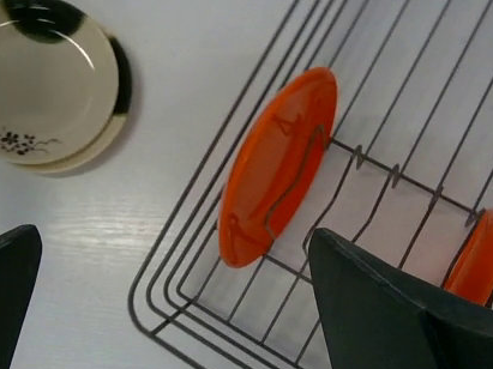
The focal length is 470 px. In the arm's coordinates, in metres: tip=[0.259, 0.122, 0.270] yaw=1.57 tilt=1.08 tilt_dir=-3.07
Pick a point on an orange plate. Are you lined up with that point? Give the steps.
Orange plate: pixel (277, 163)
Going straight down, the gripper lands at: (217, 259)
Offset right in the image: about 0.040 m
Offset up in the image: about 0.060 m
Image right, in the arm's axes = (cos(yaw), sin(yaw)) = (cos(1.57), sin(1.57)) = (0.001, 1.000)
Image up, in the arm's axes = (-sin(yaw), cos(yaw)) = (-1.000, 0.001)
Move = offset right * image right + offset up * image up = 0.040 * (0.001, 1.000) + 0.060 * (-1.000, 0.001) = (-0.060, 0.040) m
Target = tip + move = (0.259, 0.122) + (-0.060, 0.040) = (0.199, 0.162) m
Distance to move = sqrt((-0.060)^2 + 0.040^2) = 0.072 m
Lined up (within 0.02 m)? 0.072 >= 0.02, so no
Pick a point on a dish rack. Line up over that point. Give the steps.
Dish rack: pixel (428, 2)
Going straight down, the gripper lands at: (217, 259)
Offset right in the image: about 0.181 m
Offset up in the image: about 0.227 m
Image right, in the arm's axes = (cos(yaw), sin(yaw)) = (cos(1.57), sin(1.57)) = (0.001, 1.000)
Image up, in the arm's axes = (-sin(yaw), cos(yaw)) = (-1.000, 0.001)
Move = offset right * image right + offset up * image up = 0.181 * (0.001, 1.000) + 0.227 * (-1.000, 0.001) = (-0.227, 0.181) m
Target = tip + move = (0.259, 0.122) + (-0.227, 0.181) = (0.032, 0.303) m
Distance to move = sqrt((-0.227)^2 + 0.181^2) = 0.290 m
Lined up before the move (within 0.02 m)? 0.290 >= 0.02, so no
